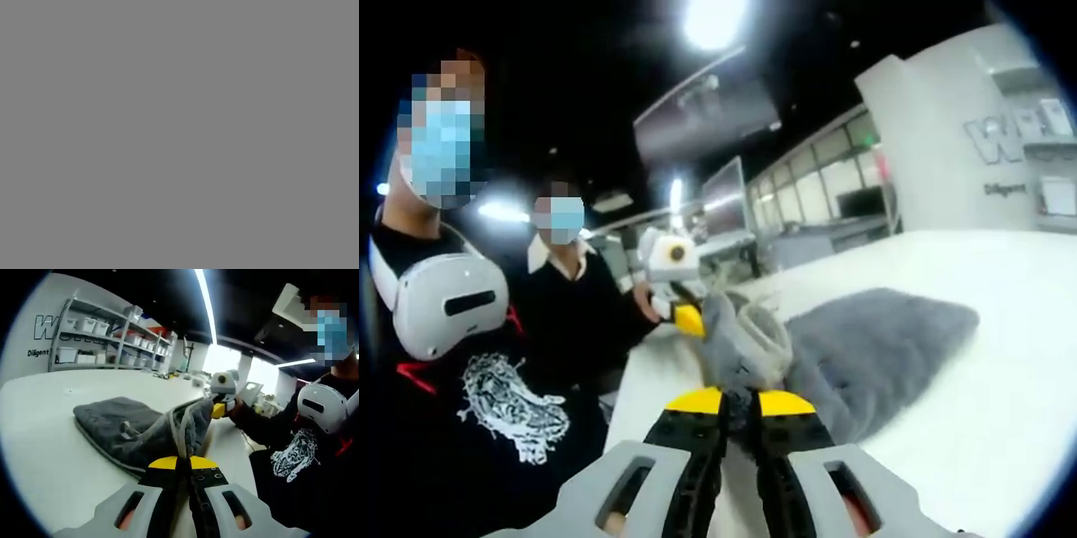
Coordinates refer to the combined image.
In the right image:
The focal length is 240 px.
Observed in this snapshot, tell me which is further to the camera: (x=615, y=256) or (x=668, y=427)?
(x=615, y=256)

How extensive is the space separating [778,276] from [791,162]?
4.798 metres

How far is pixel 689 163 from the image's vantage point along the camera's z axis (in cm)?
76.8

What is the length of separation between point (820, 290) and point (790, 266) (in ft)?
7.876

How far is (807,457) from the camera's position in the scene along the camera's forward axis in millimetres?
56

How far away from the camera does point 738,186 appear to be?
0.663 meters

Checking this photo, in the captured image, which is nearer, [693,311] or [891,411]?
[891,411]

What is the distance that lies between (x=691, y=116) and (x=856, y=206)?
3658mm

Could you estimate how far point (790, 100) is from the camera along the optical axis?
280.2cm

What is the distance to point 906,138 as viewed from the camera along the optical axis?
173.9 centimetres

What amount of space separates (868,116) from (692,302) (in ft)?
13.085

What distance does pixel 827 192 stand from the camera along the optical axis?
13.183 feet

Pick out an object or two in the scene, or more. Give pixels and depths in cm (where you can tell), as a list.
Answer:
- white table (987,415)
- towel (875,348): 17.5 cm

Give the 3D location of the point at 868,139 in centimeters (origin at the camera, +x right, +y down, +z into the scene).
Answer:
(206.0, -216.8, 276.8)

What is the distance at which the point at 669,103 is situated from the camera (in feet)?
2.251

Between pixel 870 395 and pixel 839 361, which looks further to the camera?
pixel 839 361

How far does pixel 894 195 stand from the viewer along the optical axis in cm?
210.1

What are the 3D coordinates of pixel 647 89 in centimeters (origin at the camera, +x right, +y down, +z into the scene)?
(-93.4, -203.8, 181.4)
